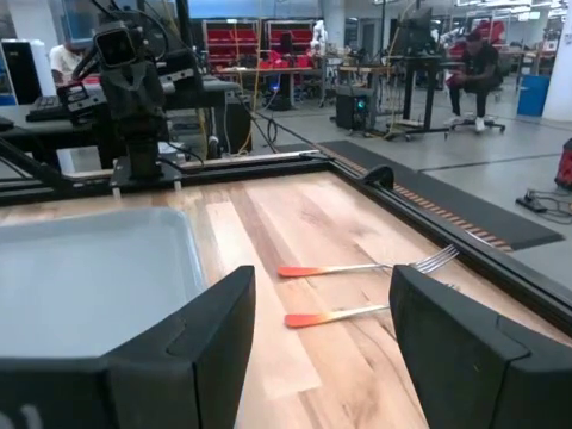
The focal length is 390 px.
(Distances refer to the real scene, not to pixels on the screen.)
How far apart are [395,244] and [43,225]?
0.485 metres

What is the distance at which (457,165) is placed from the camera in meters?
3.494

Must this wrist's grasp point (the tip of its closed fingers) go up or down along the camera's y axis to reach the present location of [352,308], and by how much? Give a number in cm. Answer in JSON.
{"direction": "down", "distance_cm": 7.4}

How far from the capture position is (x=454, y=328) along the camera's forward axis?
0.071 metres

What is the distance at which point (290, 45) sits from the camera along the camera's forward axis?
4.437 metres

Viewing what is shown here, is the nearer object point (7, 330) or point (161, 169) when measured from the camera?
point (7, 330)

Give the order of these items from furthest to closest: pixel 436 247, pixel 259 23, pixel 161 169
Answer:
pixel 259 23
pixel 161 169
pixel 436 247

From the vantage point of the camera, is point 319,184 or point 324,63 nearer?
point 319,184

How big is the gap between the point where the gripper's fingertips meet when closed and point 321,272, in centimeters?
33.9

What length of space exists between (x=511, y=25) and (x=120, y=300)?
18.528ft

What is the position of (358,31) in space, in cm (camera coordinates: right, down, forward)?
(86.4, -219.1, 462.5)

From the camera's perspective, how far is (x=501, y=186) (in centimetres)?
299.1

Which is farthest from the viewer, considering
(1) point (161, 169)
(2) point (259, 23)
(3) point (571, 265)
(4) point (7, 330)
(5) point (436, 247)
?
(2) point (259, 23)

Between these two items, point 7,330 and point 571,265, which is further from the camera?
point 571,265

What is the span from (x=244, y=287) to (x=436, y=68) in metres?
4.689

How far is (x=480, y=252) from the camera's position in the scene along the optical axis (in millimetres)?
451

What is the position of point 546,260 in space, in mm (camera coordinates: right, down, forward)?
(1380, 243, 2029)

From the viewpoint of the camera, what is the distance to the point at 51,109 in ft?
3.814

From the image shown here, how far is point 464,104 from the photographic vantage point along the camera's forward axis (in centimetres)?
459.7

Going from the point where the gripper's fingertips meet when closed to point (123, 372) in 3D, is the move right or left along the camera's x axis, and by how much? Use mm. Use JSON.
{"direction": "left", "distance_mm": 27}

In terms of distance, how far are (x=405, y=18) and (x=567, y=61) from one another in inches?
73.45

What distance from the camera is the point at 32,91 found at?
1.738 metres

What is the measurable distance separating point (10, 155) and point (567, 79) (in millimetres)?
5272

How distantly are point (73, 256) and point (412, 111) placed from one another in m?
4.641

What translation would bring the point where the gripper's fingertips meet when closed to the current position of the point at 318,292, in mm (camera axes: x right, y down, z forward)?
(24, 64, 302)

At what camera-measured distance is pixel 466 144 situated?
4143mm

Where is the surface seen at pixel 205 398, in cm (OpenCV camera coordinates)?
(-1.3, 3.1, 6.4)
